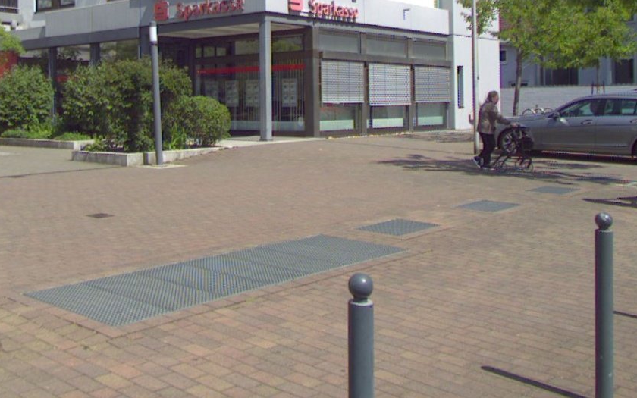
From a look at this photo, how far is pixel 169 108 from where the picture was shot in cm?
1746

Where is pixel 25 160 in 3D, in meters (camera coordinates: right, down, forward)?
(-6.93, -0.80, 17.10)

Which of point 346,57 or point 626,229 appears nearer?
point 626,229

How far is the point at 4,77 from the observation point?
24506 millimetres

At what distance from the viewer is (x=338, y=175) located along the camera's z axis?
13.6m

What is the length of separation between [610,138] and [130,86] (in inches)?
409

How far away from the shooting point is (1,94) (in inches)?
954

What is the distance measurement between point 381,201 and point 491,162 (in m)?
5.67

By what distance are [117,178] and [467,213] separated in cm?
599

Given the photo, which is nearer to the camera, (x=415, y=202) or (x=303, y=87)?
(x=415, y=202)

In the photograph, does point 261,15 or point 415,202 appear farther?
point 261,15

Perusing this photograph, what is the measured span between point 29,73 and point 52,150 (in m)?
5.43

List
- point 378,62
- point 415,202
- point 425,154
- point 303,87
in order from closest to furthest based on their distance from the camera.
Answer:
1. point 415,202
2. point 425,154
3. point 303,87
4. point 378,62

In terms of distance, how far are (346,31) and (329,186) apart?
41.6 ft

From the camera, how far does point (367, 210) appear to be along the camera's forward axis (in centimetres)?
989

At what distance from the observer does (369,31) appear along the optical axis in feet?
81.4

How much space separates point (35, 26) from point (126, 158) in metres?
16.7

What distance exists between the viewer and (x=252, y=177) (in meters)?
13.1

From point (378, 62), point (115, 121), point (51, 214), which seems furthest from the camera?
point (378, 62)

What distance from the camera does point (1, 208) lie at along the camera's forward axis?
349 inches

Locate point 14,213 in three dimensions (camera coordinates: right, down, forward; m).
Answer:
(-3.56, 0.21, 8.48)

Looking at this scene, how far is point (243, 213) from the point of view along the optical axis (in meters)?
9.17

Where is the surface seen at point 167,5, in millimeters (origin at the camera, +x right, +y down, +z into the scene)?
(-4560, -5654, 22321)
